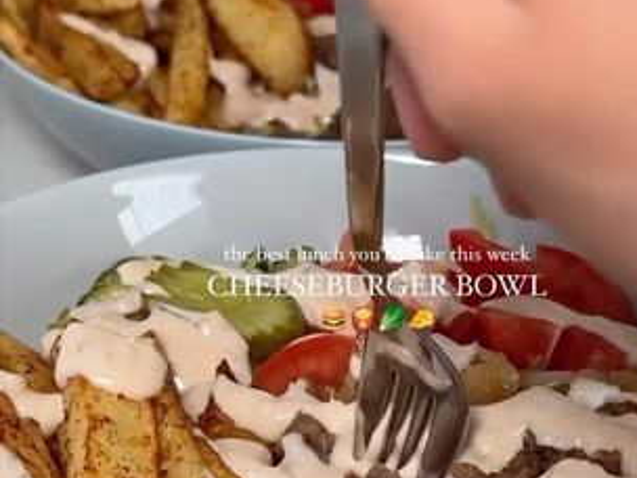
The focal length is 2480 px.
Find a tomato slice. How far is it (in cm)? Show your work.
Position in the image: (545, 269)
Edge pixels: (451, 250), (629, 302)
Apparent size = √((629 − 451)² + (302 − 250)²) = 185 px
Actual size ≈ 4.6 cm
Depth = focal length × actual size ÷ apparent size = 2480 × 4.6 ÷ 185 = 61.7 cm
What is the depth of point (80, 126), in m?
0.67
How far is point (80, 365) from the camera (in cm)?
51.4
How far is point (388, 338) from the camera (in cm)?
53.0
